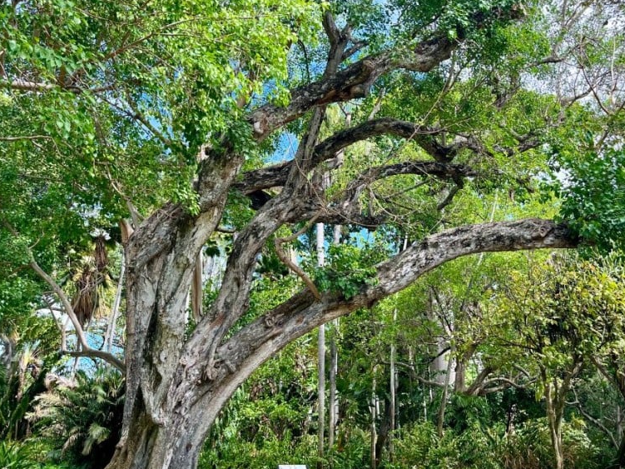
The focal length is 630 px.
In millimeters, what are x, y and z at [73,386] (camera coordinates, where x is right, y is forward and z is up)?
(-5676, 15103, -3595)

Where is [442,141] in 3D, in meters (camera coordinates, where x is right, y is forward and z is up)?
(2.34, 11.22, 1.68)

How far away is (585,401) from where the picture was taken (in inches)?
728

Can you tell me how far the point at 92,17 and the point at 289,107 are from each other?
190 inches

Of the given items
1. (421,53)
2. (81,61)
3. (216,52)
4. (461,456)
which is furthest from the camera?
(461,456)

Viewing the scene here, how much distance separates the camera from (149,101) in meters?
8.07

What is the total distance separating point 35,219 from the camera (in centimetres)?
1107

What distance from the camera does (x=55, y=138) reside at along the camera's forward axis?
6452 mm

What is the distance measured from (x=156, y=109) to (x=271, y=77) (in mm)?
1551

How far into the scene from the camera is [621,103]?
38.9ft

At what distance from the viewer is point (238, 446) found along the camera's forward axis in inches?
527

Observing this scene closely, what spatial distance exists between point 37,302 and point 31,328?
26.6 ft

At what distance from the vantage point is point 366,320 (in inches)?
680

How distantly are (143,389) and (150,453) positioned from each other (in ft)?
3.04

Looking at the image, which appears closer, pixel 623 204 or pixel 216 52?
pixel 216 52

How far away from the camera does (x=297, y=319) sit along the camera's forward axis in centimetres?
1010

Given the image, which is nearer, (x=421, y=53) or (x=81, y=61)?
(x=81, y=61)

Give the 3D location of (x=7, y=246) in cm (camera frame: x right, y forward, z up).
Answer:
(-491, 1019, -20)

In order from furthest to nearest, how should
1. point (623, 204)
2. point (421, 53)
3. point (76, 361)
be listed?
point (76, 361) → point (421, 53) → point (623, 204)

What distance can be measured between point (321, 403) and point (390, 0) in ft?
29.8

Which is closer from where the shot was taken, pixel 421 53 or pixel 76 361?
pixel 421 53

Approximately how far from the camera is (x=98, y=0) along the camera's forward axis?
6.59 meters

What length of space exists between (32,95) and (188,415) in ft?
17.4
